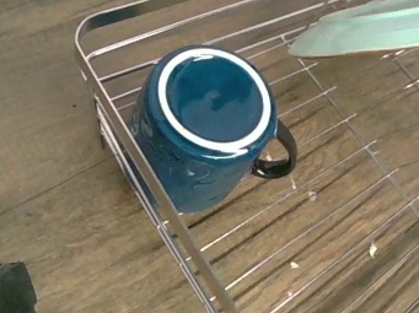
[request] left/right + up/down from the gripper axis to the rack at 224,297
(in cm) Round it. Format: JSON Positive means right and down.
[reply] {"right_cm": -1, "down_cm": 11}
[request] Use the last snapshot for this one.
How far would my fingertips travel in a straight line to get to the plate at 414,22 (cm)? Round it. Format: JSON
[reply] {"value_cm": 28}
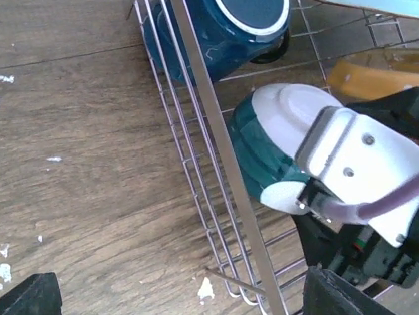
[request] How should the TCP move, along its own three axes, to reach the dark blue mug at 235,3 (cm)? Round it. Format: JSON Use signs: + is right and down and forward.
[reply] {"right_cm": 4, "down_cm": -5, "forward_cm": 21}
